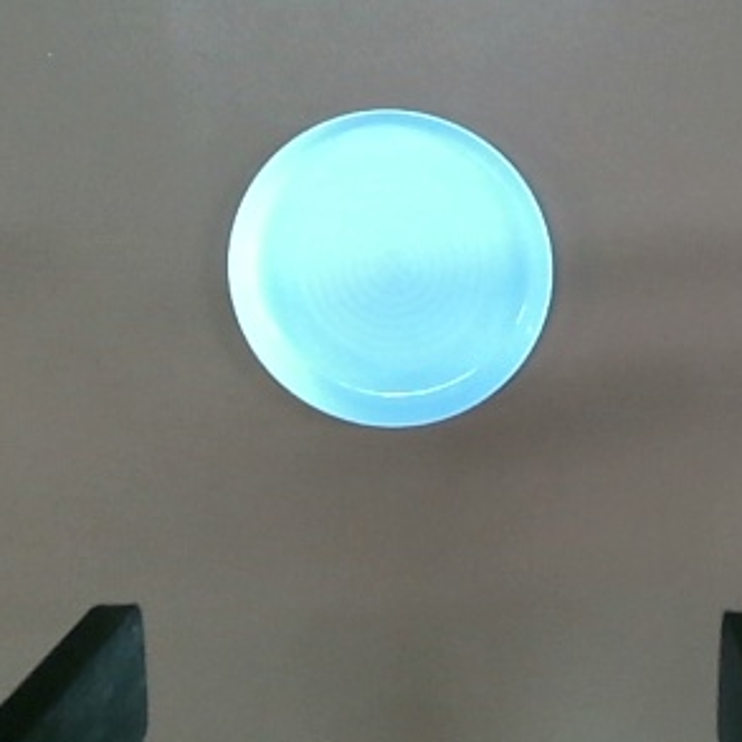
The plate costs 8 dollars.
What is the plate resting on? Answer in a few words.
A plain brownish-grey surface
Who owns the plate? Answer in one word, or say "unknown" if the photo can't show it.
Unknown
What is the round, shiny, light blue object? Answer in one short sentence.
It is a plate.
The blue plate @ <388, 267>: how wide in mm? Roughly is fine.
185
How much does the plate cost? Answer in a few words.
8 dollars
